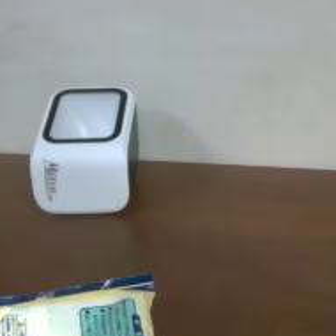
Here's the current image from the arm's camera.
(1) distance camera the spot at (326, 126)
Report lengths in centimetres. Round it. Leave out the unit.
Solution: 60
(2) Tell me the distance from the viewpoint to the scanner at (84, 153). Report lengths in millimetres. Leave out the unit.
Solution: 536
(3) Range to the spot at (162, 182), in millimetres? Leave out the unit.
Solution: 608
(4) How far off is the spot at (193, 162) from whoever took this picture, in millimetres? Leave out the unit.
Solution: 656
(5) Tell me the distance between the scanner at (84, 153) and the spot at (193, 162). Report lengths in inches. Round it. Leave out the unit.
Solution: 6
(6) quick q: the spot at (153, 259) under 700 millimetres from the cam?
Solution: Yep.
